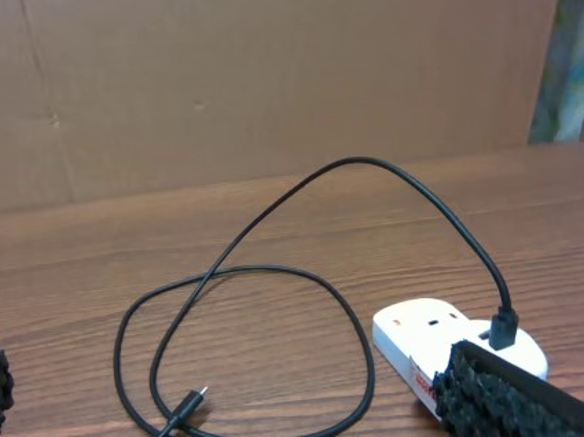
Input: What's the left-right separation from the fingertips to the black plug located at (504, 322)?
Output: 14.5 centimeters to the right
Input: how much further does the gripper need to advance to be level with the black plug located at (504, 322)
Output: approx. 11.6 centimeters
